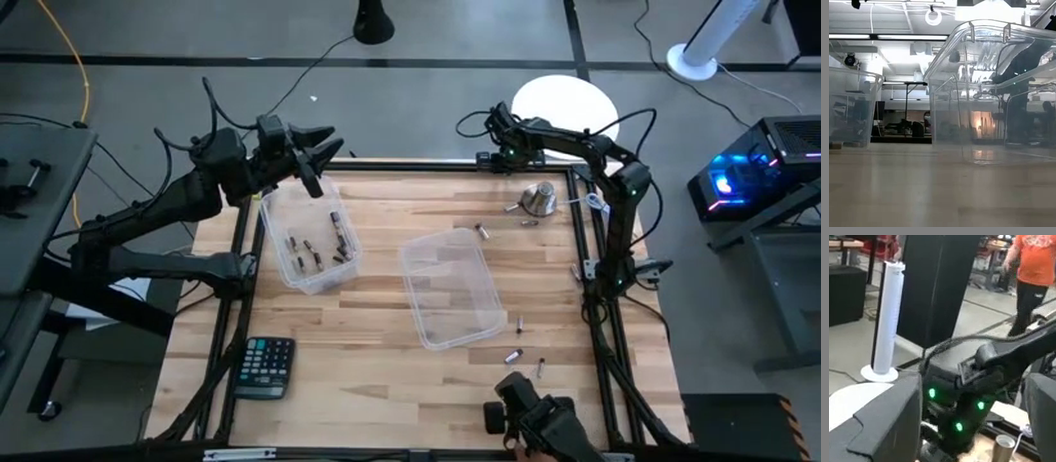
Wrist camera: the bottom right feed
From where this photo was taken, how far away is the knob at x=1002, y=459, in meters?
0.660

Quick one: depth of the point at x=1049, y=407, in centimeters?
8.8

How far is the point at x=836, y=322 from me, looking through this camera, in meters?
3.724

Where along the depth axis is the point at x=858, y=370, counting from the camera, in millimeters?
2915

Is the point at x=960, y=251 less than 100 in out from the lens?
No.

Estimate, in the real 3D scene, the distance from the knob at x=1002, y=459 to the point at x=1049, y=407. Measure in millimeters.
613

